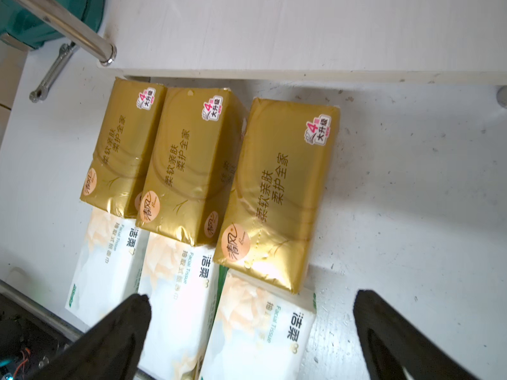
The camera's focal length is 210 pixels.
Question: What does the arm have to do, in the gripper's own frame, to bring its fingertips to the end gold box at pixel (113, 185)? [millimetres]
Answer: The TCP reaches the end gold box at pixel (113, 185) after a tool-frame translation of 156 mm to the left, 23 mm down and 157 mm forward.

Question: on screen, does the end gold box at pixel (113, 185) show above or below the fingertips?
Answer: In the photo, the end gold box at pixel (113, 185) is above the fingertips.

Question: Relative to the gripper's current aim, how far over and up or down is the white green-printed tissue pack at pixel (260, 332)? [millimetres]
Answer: Shift it 11 mm to the right and 113 mm down.

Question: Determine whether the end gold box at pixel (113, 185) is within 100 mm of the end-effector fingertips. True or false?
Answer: False.

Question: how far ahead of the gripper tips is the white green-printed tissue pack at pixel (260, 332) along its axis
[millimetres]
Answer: About 56 mm, forward only.

